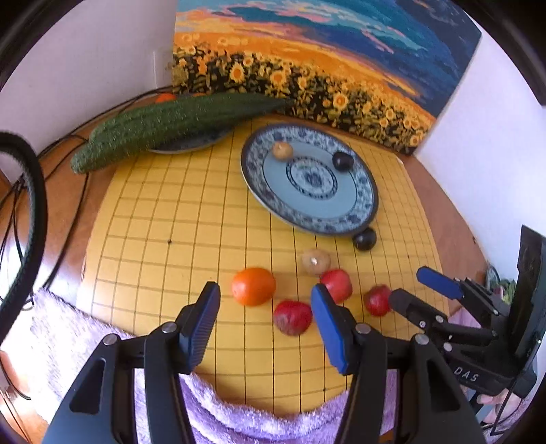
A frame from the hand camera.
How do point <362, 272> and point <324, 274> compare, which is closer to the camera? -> point <324, 274>
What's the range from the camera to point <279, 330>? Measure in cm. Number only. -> 16.3
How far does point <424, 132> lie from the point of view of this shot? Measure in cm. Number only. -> 30.2
